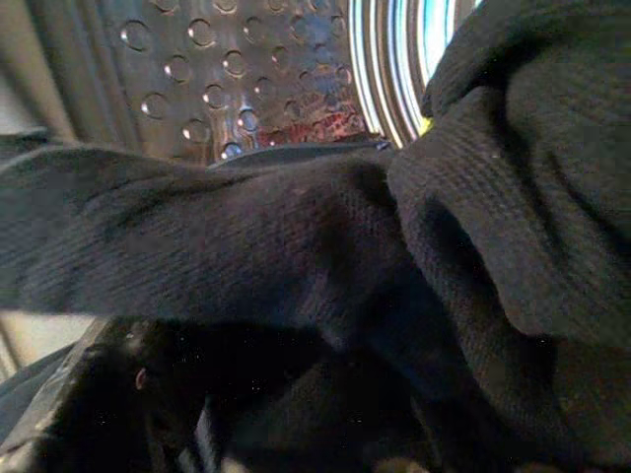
What's the 3D distance the dimpled drum wall near 227,70 to the surface at 340,37, in mm? Digits only. 165
Can you estimate how far the surface at 337,160 is from the surface at 268,33, in mm? Digits only. 355
the depth at the surface at 268,33, in mm? Digits only. 367
So how far away from us is the dimpled drum wall near 227,70 in this picture, in mm? Digits only. 341
Is the surface at 208,29 less than 200 mm from the camera? Reply YES or NO. NO
nearer the camera? the surface at 337,160 or the surface at 340,37 surface at 337,160
